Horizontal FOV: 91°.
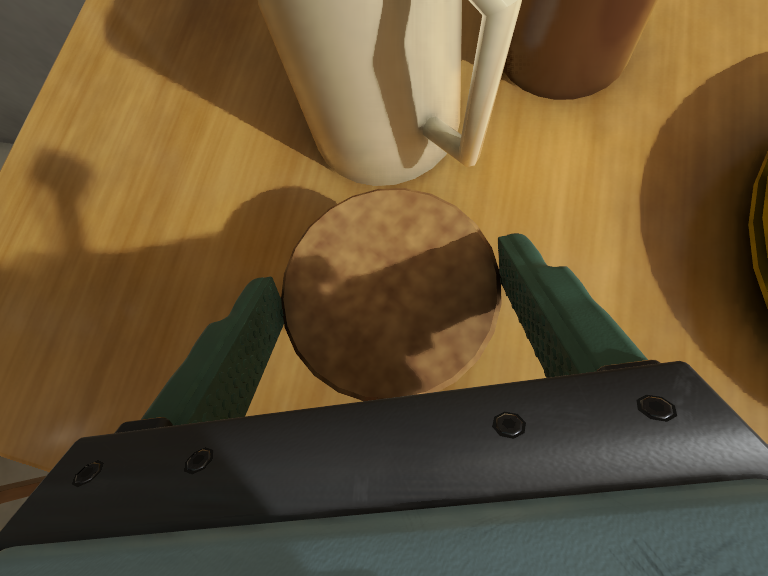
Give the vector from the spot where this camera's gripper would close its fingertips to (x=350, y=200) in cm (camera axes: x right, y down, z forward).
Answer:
(-1.5, -3.4, 1.1)

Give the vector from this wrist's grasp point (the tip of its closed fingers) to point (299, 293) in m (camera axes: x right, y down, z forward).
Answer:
(-0.035, 0.006, 0.003)

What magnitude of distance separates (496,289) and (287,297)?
84mm

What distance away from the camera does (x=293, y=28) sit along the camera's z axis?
150mm

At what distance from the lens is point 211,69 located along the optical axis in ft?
0.953

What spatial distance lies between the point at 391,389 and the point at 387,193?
0.081 metres

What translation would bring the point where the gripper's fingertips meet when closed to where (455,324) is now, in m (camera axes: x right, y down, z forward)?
(0.026, 0.018, -0.009)

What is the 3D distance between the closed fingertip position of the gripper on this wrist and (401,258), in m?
0.010

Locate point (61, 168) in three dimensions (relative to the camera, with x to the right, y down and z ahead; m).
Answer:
(-0.243, -0.090, 0.285)

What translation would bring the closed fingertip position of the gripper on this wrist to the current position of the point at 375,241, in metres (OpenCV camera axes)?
(-0.004, -0.015, 0.004)

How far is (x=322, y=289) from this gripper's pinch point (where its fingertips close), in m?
0.026

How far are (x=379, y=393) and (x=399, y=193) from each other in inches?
3.24

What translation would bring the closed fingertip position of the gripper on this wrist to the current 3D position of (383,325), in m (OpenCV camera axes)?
(-0.001, 0.019, -0.005)

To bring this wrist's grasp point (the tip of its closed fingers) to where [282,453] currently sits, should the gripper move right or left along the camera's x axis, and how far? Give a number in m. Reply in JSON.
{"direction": "left", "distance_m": 0.017}

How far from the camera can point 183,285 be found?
0.246 metres

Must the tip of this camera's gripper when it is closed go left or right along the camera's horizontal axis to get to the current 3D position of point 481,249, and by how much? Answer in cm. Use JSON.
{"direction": "right", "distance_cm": 3.8}

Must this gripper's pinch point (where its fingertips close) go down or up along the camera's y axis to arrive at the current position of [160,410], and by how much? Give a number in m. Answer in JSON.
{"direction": "down", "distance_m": 0.034}

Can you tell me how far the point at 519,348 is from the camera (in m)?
0.208

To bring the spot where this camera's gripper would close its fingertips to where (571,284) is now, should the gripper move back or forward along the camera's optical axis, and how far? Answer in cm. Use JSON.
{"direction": "back", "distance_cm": 4.7}

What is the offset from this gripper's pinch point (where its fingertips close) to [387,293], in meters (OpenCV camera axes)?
(0.001, 0.006, -0.002)
